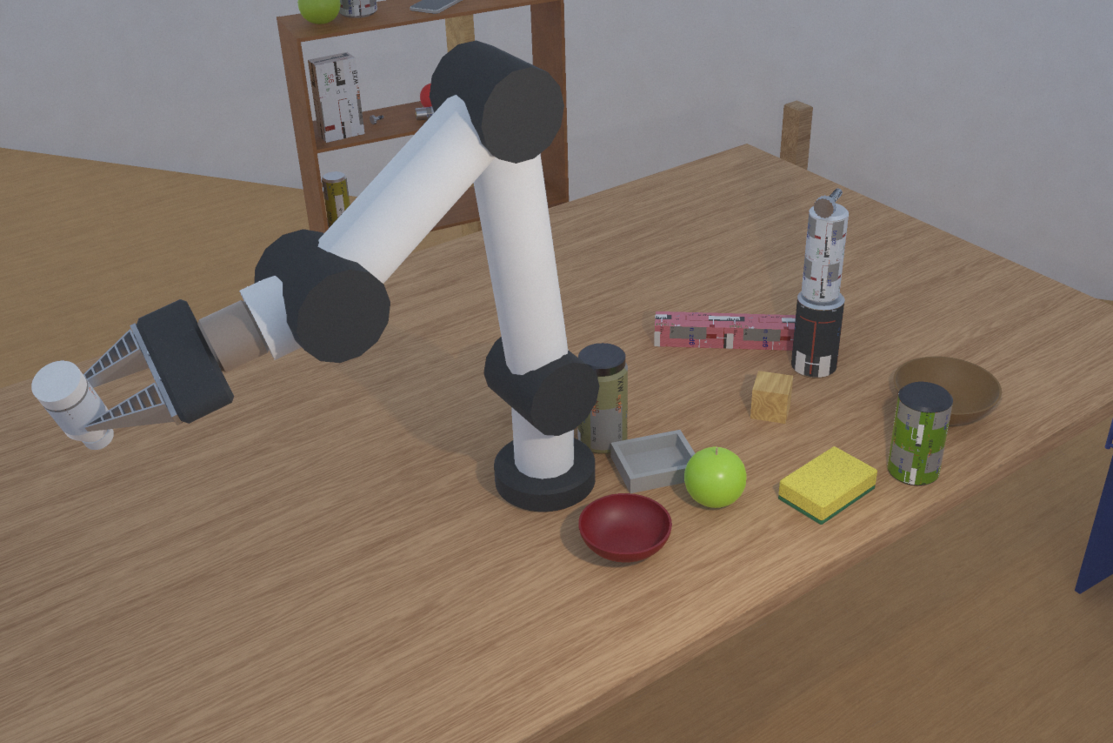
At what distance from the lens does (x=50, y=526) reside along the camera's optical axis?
1519 millimetres

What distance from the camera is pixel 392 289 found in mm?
2011

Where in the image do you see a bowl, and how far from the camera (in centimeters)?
(625, 526), 148.1 centimeters

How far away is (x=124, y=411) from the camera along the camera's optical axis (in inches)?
45.17

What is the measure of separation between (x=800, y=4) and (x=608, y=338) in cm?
205.9

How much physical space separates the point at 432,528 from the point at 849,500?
1.716 feet

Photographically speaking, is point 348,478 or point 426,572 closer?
point 426,572

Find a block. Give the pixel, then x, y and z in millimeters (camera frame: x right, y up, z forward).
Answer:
(771, 397), at (295, -35, 1642)

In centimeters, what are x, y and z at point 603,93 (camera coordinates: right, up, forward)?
(15.1, 90.3, 389.6)

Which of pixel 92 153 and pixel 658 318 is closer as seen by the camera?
pixel 658 318

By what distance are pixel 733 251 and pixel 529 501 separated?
775 mm

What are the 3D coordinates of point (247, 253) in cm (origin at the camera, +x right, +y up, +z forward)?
(-105.6, 40.3, 409.9)

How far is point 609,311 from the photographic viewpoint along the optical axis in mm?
1928

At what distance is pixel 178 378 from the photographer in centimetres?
114.4

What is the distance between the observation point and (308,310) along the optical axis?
1.141 m

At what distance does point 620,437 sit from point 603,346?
0.125 metres

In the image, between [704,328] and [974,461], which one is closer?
[974,461]

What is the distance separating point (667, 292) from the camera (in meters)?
1.975

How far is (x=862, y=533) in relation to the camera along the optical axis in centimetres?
146.4
